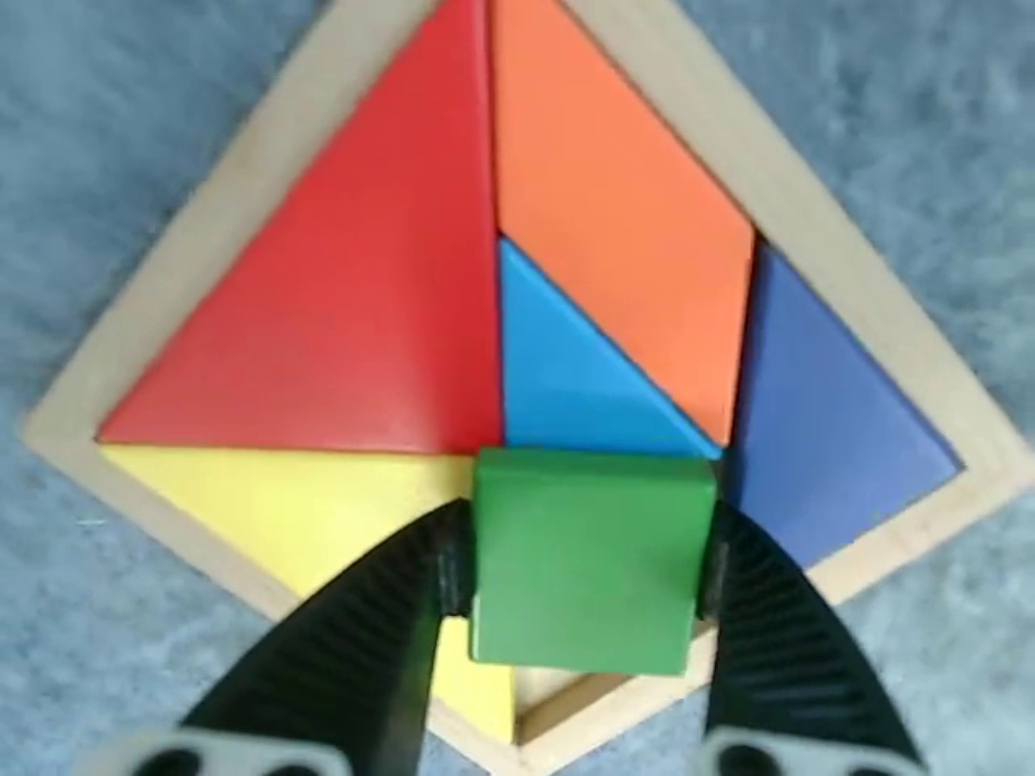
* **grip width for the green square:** 0.035 m
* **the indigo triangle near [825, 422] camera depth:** 0.114 m
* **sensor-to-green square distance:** 0.113 m
